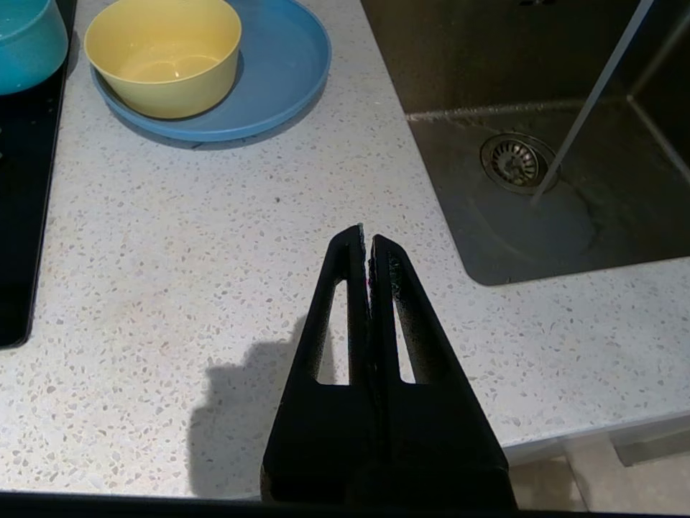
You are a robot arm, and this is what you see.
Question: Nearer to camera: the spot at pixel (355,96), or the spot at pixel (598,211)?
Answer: the spot at pixel (355,96)

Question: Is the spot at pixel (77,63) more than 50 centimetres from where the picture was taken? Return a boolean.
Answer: false

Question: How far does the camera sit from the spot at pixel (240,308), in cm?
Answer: 29.2 centimetres

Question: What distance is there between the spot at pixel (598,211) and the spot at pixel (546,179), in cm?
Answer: 7.9 centimetres

